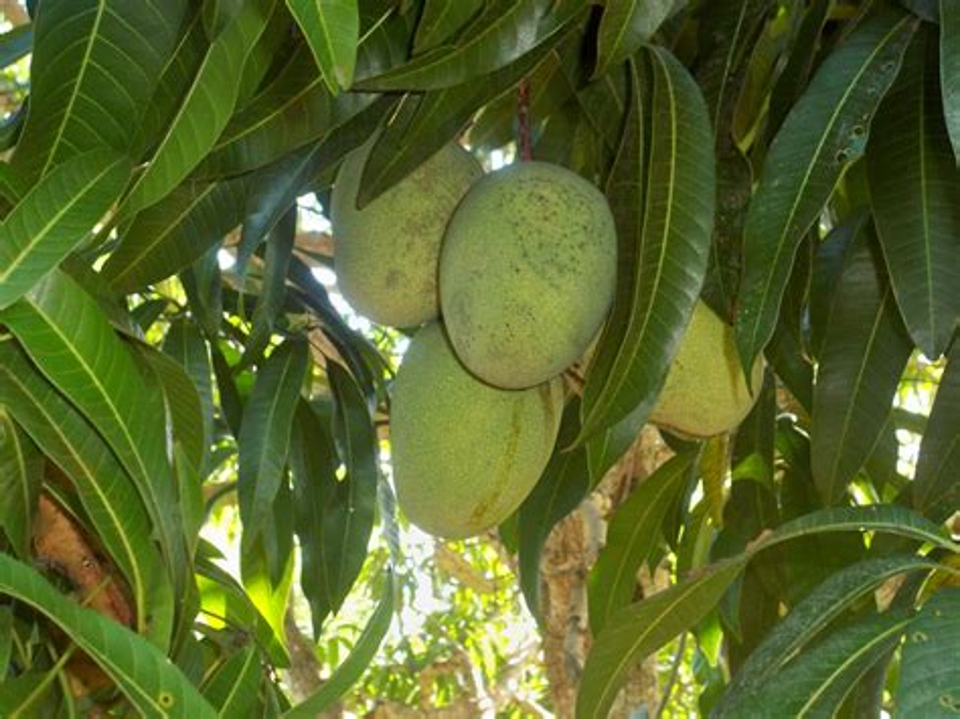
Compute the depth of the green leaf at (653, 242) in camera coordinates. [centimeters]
108.9 centimeters
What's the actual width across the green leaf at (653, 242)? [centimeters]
4.2 centimeters
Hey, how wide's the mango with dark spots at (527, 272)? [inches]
3.5 inches
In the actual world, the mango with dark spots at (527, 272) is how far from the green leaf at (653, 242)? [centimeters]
7.5 centimeters
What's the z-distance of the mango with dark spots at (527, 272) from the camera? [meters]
1.134 meters
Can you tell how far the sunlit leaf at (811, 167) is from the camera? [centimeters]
106.1 centimeters
